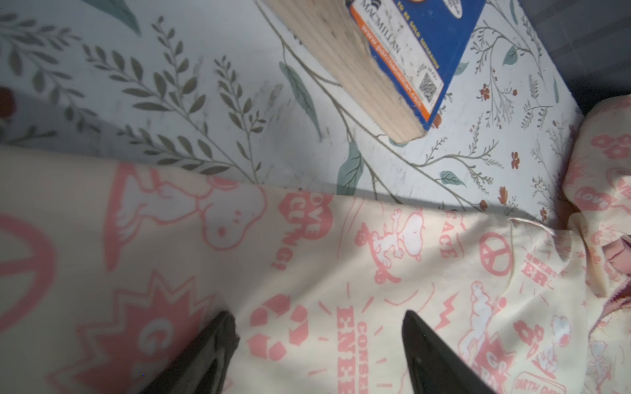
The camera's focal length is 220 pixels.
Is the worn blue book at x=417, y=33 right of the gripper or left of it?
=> Right, judging by the image.
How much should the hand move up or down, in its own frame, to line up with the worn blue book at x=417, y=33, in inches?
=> Move 4.2 in up.
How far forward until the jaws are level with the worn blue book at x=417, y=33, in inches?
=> 3.3 in from the fingertips.
